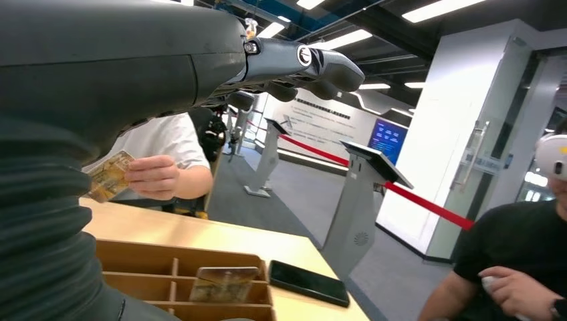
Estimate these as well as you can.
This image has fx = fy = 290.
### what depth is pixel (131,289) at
Approximately 25.8 cm.

